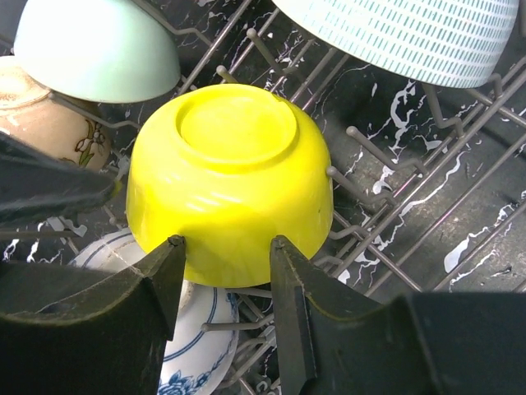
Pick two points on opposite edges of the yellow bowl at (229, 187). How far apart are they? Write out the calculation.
Actual size ≈ 9.7 cm
Edge pixels: (229, 84), (229, 286)
Size in pixels = 286 − 84 = 202 px
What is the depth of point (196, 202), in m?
0.145
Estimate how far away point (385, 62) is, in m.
0.130
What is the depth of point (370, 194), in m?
0.267
